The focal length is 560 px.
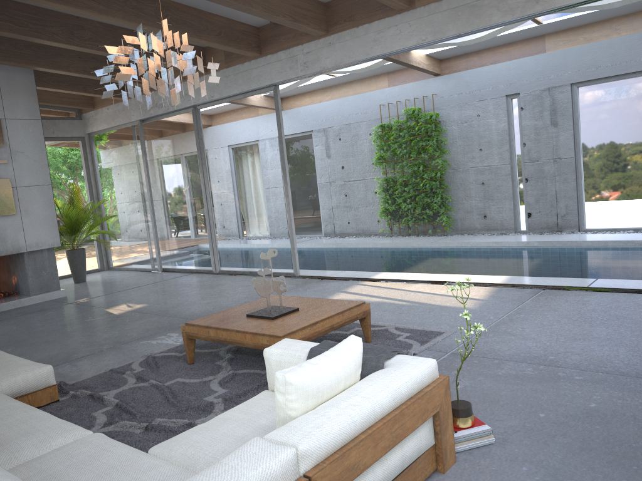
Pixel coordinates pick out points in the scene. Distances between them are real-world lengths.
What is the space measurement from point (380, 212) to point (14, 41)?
714 cm

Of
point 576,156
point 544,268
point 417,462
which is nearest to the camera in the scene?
point 417,462

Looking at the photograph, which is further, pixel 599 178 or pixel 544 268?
pixel 599 178

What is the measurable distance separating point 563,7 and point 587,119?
444 cm

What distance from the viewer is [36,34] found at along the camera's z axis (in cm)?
648

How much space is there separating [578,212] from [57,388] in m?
8.48

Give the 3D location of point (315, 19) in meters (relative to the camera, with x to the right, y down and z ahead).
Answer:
(-0.06, -2.67, 6.71)

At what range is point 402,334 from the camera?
183 inches

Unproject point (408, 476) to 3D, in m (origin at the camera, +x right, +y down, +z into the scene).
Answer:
(0.37, 0.99, 2.32)

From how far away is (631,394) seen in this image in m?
3.10

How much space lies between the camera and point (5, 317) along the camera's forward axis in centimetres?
729

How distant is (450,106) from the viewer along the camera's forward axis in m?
10.6

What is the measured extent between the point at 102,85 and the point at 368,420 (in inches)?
355

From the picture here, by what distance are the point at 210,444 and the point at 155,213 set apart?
8.28 meters

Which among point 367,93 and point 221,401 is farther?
point 367,93

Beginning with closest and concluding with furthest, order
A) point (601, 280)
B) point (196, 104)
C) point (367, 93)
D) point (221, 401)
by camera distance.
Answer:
point (221, 401) < point (601, 280) < point (196, 104) < point (367, 93)

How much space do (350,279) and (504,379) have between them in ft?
13.0

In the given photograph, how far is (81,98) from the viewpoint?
34.0ft

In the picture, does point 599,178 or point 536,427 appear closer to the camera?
point 536,427

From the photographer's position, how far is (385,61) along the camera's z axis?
10.1m

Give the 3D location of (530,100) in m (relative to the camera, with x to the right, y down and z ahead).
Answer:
(3.62, -2.43, 9.63)

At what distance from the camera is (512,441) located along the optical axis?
8.91 ft

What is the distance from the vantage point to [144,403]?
3.72m
